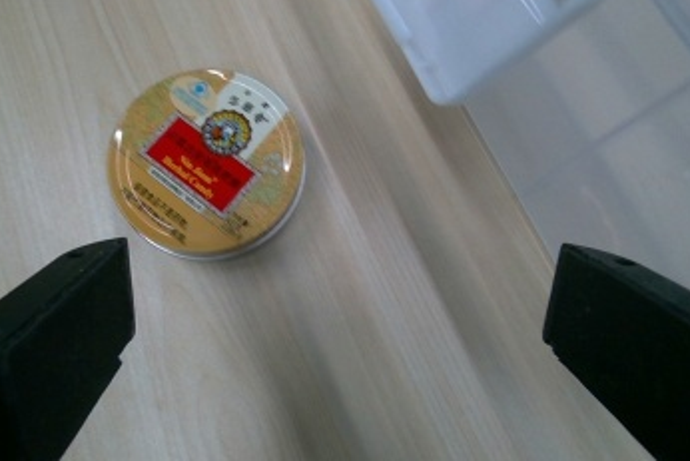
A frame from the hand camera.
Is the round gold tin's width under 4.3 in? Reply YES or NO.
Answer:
YES
